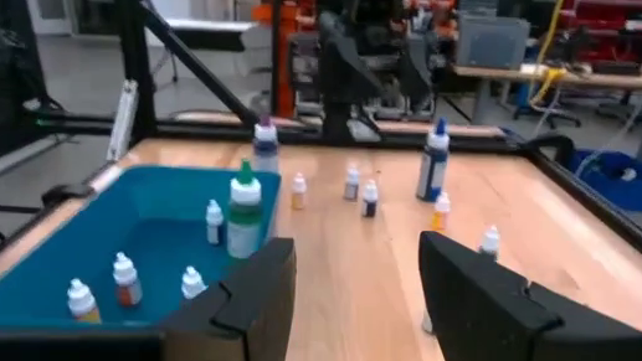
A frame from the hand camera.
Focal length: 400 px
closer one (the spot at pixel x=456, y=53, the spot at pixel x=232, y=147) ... spot at pixel x=232, y=147
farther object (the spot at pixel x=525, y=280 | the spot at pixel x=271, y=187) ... spot at pixel x=271, y=187
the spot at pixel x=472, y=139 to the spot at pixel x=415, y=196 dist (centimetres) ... 27.7
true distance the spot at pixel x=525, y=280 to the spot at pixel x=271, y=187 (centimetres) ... 40.1
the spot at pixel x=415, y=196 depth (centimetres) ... 58.3
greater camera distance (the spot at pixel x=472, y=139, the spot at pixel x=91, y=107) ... spot at pixel x=91, y=107
